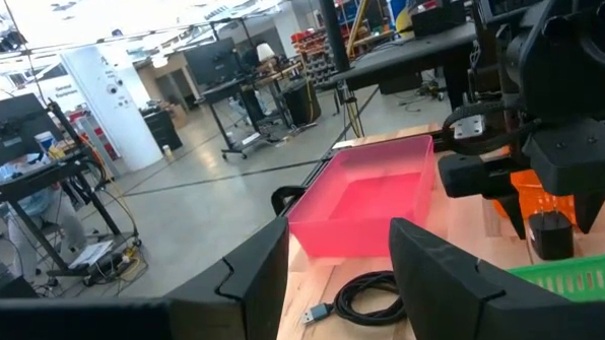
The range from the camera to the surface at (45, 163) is 246.8 centimetres.
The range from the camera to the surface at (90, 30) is 439.9 centimetres.
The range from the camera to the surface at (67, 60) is 443.6 centimetres.
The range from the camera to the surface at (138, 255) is 279.5 centimetres.
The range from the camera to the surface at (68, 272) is 267.4 centimetres.
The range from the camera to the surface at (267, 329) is 7.4 centimetres.
